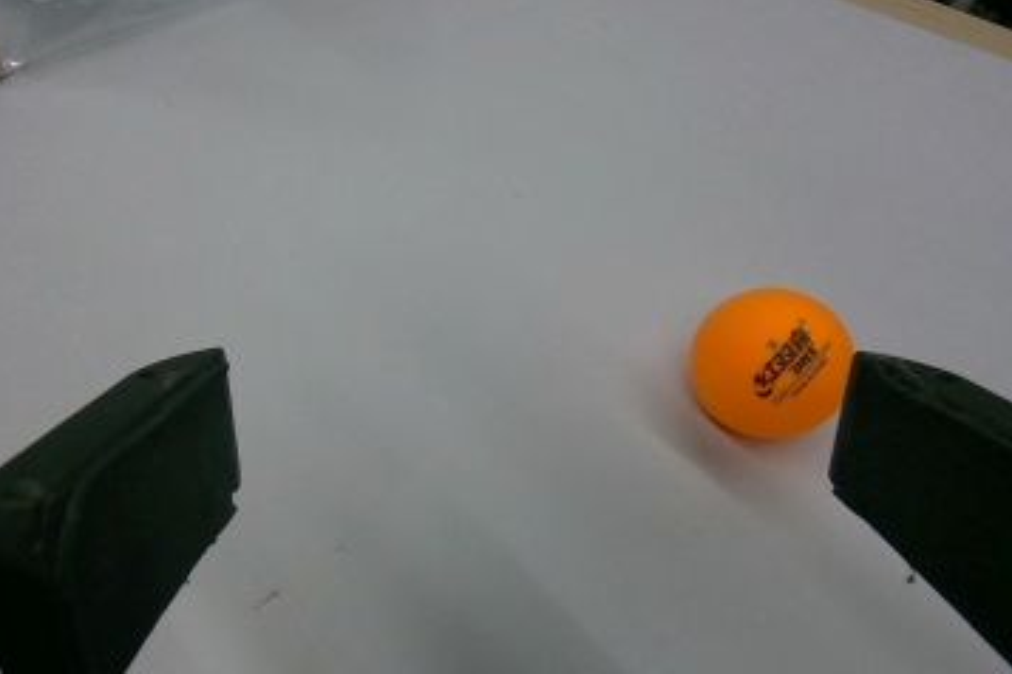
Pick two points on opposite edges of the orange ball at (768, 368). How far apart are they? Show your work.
Physical size ≈ 3.8 cm
Endpoints: (754, 437), (784, 290)
Size in pixels = √((784 − 754)² + (437 − 290)²) = 150 px
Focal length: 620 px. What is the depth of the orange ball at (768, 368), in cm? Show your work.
Depth = focal length × physical size ÷ size in pixels = 620 × 3.8 ÷ 150 = 15.7 cm
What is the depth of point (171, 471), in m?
0.063
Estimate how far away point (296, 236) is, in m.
0.209
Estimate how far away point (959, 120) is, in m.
0.262
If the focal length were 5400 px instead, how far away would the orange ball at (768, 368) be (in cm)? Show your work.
Depth = focal length × physical size ÷ size in pixels = 5400 × 3.8 ÷ 150 = 136.8 cm
